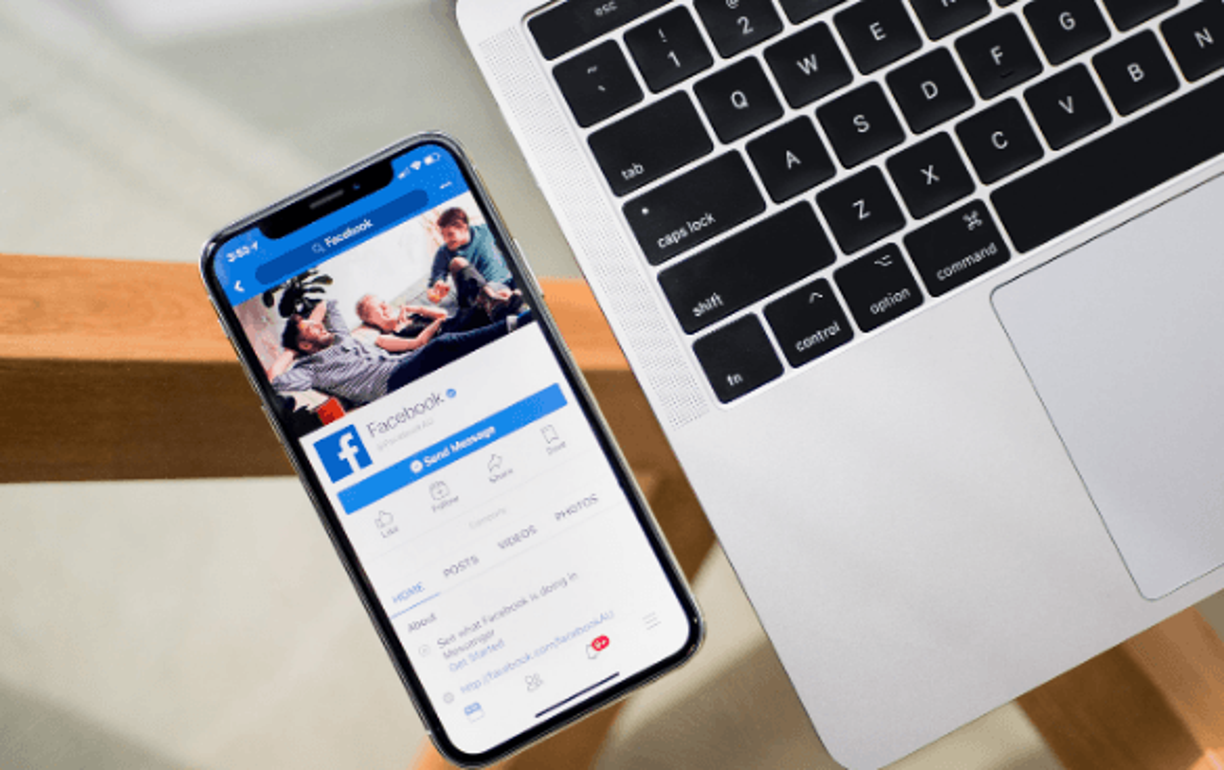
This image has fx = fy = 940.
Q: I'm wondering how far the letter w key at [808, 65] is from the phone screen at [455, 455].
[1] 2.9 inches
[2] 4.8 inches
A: 2
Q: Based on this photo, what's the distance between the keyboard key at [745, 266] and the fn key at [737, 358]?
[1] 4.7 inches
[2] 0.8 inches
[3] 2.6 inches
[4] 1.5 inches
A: 2
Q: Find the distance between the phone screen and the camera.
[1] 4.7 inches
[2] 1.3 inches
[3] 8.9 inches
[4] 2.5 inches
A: 3
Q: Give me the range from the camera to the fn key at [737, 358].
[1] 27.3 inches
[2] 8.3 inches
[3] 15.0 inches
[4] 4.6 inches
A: 2
